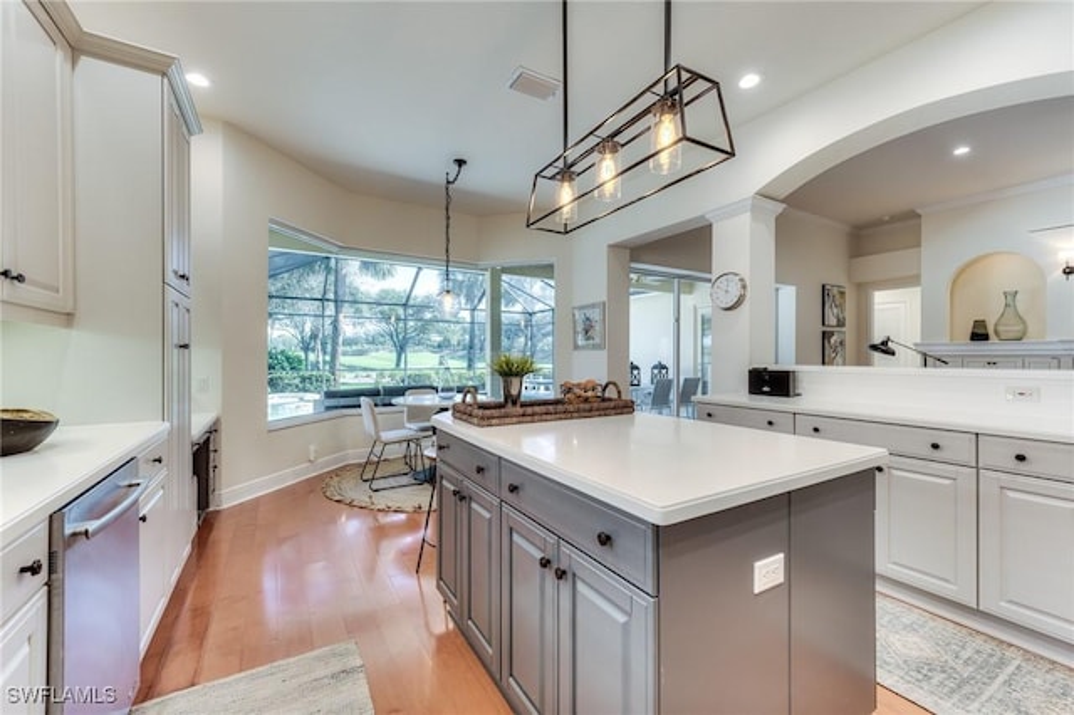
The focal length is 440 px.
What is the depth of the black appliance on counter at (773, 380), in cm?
334.0
